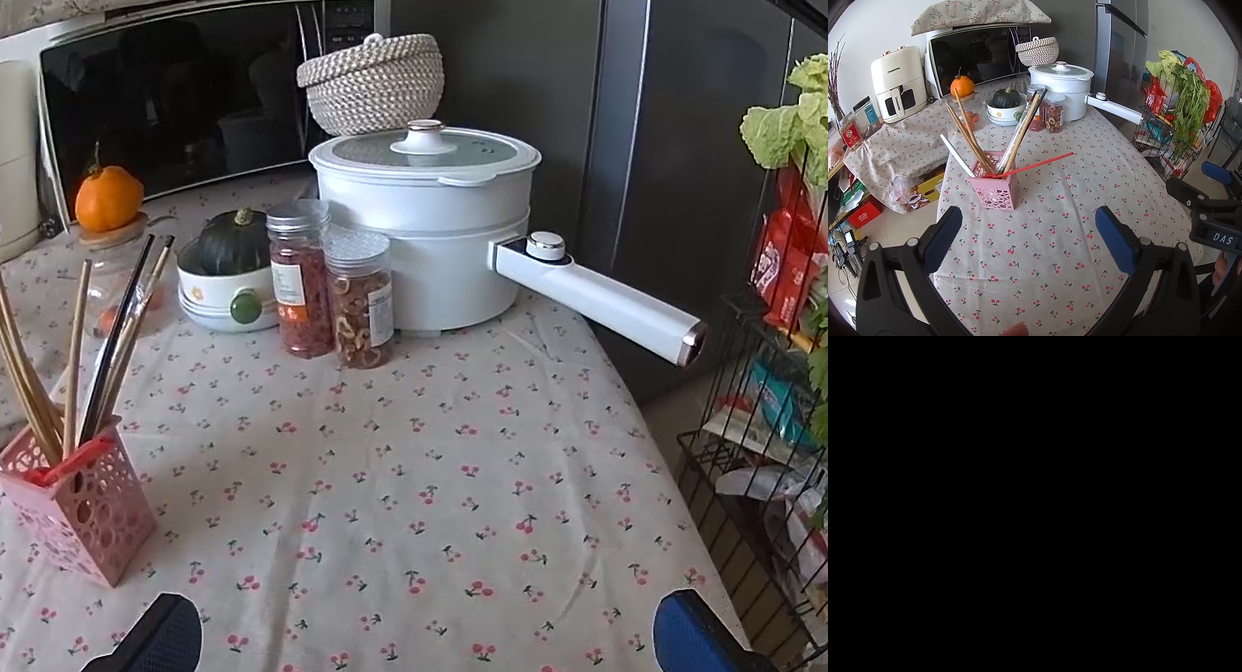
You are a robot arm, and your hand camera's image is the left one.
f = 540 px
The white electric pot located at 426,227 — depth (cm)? 48.8 centimeters
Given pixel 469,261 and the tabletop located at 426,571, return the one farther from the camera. Pixel 469,261
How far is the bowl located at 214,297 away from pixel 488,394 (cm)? 29.4 centimeters
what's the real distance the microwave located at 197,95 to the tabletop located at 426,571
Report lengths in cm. 63.1 centimeters
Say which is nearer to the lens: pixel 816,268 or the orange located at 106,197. Pixel 816,268
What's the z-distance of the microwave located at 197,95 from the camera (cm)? 62.5 centimeters
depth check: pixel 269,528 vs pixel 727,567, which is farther Pixel 727,567
